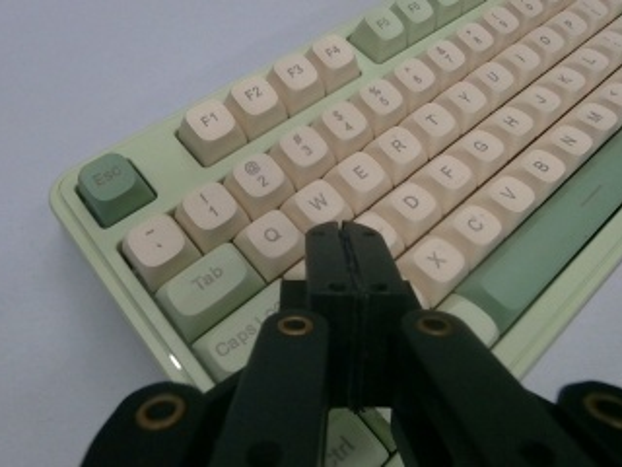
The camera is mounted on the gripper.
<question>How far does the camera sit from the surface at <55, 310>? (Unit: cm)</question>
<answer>That's 14.5cm.</answer>
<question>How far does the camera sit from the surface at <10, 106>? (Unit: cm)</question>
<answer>That's 19.3cm.</answer>
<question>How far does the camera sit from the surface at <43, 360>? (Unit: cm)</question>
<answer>That's 13.6cm.</answer>
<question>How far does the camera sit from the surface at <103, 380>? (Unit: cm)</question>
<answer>That's 13.4cm.</answer>
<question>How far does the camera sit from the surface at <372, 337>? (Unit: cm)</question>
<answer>That's 7.7cm.</answer>
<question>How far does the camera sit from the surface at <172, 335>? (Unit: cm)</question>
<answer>That's 11.6cm.</answer>
